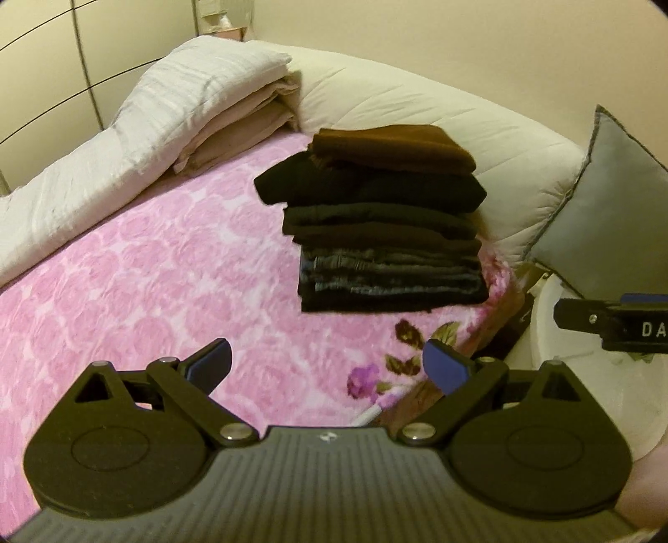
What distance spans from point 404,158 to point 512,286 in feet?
1.370

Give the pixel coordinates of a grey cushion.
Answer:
(617, 217)

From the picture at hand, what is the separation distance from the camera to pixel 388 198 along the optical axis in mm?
481

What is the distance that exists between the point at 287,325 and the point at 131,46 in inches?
78.55

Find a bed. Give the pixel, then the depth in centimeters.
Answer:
[146, 267], 67.0 centimeters

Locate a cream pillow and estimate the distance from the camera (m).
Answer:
(417, 109), 0.715 m

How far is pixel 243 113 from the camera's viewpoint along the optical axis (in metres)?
0.923

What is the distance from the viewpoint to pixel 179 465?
1.83 inches

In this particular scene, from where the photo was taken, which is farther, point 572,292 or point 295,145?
point 295,145

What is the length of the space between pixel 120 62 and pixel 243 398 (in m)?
2.046

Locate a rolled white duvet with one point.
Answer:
[138, 138]

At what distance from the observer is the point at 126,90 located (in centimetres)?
142.0

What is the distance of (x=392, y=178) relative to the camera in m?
0.466

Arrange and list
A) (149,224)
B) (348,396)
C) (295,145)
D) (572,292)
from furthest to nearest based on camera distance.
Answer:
(295,145), (149,224), (572,292), (348,396)

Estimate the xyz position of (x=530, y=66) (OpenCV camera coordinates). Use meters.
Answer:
(0.505, -0.500, 0.534)

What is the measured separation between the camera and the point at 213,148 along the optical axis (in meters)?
0.940

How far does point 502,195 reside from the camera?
0.596m

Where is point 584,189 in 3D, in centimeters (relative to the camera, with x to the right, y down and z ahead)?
(52.9, -15.8, 46.6)

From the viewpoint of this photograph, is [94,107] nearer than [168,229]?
No

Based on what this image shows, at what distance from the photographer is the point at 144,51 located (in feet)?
4.403

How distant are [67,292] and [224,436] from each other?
0.885 meters
